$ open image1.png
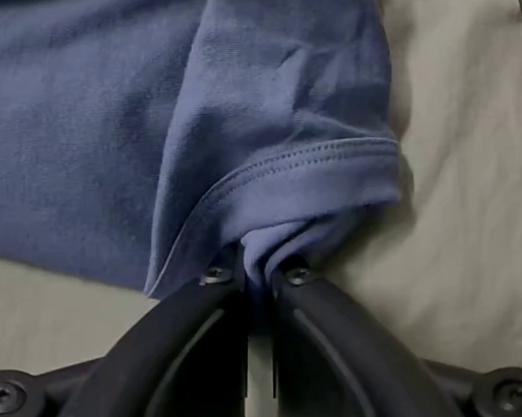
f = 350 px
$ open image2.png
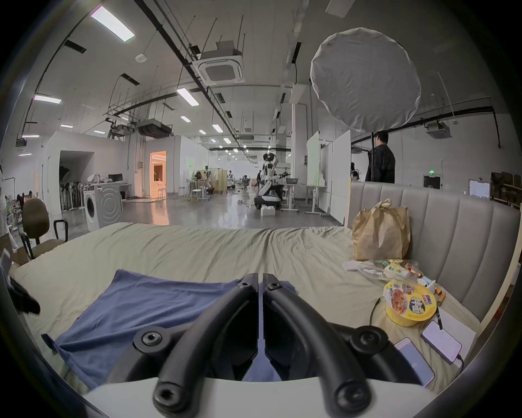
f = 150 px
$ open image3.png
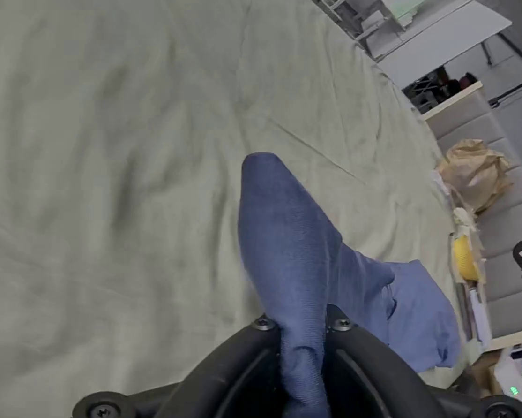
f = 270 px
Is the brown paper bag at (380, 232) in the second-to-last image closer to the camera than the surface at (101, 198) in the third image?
No.

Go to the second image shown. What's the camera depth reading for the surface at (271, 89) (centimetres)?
509.6

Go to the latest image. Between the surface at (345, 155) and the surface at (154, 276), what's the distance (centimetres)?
32.6

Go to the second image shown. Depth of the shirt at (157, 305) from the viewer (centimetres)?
30.4

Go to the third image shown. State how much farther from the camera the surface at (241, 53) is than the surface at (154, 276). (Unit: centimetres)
15.0

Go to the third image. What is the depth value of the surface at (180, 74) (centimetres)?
23.1

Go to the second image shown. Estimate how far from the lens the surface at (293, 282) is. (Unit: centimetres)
47.1

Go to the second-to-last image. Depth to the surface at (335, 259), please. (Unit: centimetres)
60.8

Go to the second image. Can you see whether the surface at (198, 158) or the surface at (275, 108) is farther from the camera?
surface at (198, 158)

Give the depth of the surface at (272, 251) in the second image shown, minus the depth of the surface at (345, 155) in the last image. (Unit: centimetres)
31.8

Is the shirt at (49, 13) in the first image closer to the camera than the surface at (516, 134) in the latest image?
Yes.

